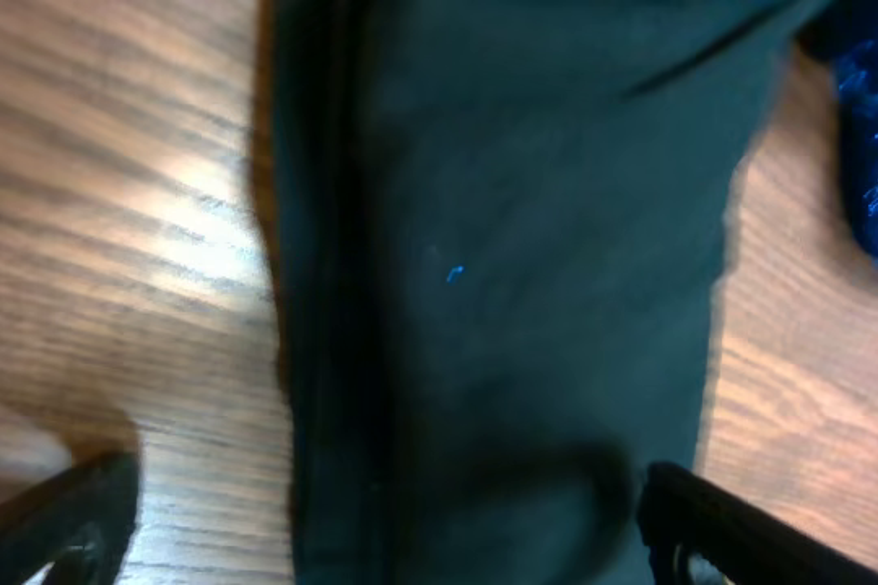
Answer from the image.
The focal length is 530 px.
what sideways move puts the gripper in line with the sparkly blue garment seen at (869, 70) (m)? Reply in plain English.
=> Estimate: 0.13 m to the right.
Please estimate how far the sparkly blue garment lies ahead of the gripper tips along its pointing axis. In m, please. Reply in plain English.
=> The sparkly blue garment: 0.08 m.
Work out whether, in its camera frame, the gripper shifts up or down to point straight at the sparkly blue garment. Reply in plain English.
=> Nudge it up.
